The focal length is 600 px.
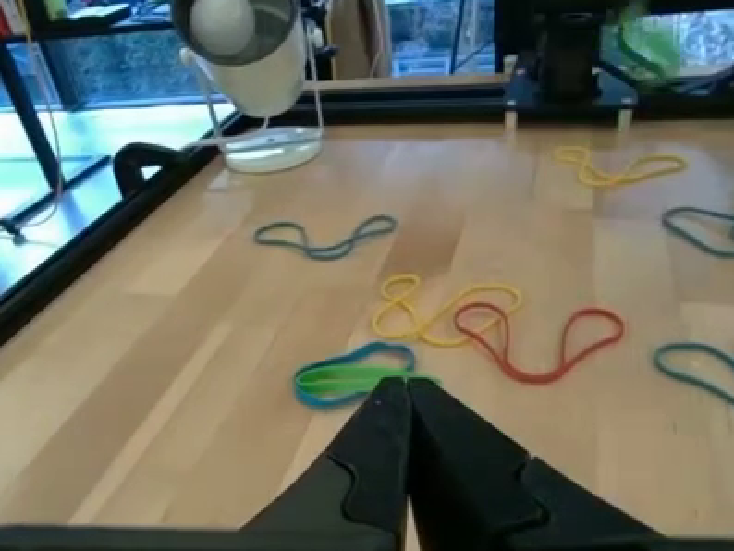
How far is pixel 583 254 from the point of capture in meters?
0.421

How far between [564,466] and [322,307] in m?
0.184

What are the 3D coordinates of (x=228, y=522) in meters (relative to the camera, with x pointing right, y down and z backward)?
(-0.063, 0.112, -0.263)

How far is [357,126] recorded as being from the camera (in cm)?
68.7

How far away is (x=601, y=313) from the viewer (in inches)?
14.40

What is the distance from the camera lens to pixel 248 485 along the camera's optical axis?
27.9cm

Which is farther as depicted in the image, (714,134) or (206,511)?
(714,134)

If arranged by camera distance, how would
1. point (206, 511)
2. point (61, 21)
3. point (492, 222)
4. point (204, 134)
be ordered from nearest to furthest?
point (206, 511) < point (492, 222) < point (204, 134) < point (61, 21)

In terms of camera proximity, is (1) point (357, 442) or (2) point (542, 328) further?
(2) point (542, 328)

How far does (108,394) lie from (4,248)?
2.647 meters

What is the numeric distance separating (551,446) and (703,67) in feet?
1.766

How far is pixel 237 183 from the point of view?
59.3cm

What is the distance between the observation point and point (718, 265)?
394 mm

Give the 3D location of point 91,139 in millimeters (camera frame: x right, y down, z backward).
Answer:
(-1666, -819, -3543)

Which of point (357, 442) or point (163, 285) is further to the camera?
point (163, 285)

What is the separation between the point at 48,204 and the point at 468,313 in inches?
119.74

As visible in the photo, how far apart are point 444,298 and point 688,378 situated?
144 millimetres

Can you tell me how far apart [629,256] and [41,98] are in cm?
414.3

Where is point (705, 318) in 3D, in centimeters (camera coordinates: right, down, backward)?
(19.3, 2.5, -35.2)

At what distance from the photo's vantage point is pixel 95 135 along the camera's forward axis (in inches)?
140.43

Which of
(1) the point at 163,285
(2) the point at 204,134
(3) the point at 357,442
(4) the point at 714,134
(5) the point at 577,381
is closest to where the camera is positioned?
(3) the point at 357,442

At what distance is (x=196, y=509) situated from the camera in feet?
0.885

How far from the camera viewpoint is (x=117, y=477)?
11.43 inches
